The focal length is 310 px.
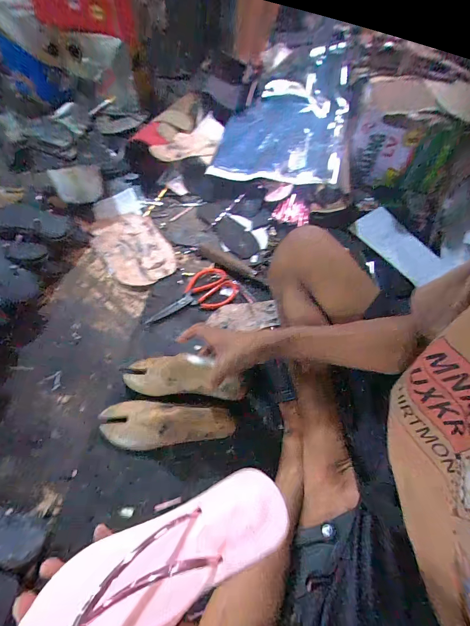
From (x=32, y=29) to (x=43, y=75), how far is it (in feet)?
0.667

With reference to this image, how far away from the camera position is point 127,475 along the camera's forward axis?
51.9 centimetres

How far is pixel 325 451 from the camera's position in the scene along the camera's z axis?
1.531ft

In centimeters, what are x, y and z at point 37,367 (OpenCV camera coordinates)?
(-39.3, 10.8, 61.0)

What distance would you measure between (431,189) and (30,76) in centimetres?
156.0

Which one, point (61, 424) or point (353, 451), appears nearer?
point (353, 451)

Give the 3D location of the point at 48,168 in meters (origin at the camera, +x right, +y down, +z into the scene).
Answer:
(-0.493, -0.384, 0.810)

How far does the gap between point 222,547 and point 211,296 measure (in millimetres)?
492

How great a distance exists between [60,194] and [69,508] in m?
0.787

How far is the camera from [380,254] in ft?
2.603

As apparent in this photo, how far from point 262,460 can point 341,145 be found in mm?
802

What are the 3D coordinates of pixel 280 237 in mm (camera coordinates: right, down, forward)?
(121, -198, 804)

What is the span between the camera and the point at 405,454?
0.369m

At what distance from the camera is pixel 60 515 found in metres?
0.496

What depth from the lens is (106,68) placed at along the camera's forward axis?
3.594 feet

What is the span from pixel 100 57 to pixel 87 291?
0.909 m

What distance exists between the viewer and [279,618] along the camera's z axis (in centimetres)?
36.5

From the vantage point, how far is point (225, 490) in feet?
1.021

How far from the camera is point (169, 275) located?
0.726m

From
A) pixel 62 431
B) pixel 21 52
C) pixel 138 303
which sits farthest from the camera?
pixel 21 52

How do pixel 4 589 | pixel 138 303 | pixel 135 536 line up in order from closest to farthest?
pixel 135 536 < pixel 4 589 < pixel 138 303

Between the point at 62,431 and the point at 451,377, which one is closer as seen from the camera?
the point at 451,377

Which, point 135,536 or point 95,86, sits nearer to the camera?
point 135,536
